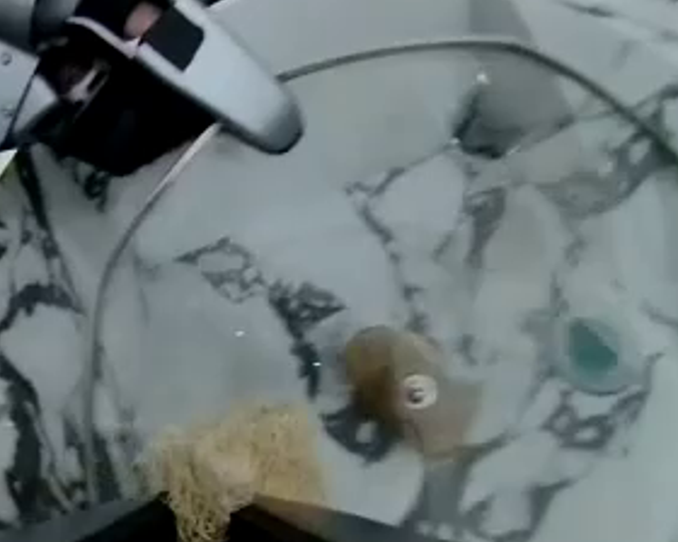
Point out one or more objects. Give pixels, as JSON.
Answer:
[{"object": "tan scrubber", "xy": [214, 475]}, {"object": "brown knob", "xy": [398, 388]}]

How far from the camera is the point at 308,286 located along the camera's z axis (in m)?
0.26

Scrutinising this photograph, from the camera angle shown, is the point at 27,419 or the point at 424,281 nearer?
the point at 27,419

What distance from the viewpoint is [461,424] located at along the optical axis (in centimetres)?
18.9

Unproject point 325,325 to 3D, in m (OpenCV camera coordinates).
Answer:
(-0.008, 0.035, 0.239)

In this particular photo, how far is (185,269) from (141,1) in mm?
221

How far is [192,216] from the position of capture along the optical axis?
0.29 metres

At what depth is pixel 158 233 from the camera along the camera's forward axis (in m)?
0.28

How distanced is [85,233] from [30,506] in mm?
186

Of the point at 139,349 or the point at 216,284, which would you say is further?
the point at 216,284

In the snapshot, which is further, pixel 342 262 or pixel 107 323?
pixel 342 262

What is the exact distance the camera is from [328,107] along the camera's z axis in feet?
0.89

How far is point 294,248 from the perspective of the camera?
11.39 inches

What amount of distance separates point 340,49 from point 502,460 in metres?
0.26

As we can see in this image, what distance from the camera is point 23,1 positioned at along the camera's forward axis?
8.4cm

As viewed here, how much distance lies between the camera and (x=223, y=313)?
25.7 cm

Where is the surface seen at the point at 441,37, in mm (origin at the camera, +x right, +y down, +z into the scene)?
(83, -167, 261)

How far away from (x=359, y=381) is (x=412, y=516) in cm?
7.2
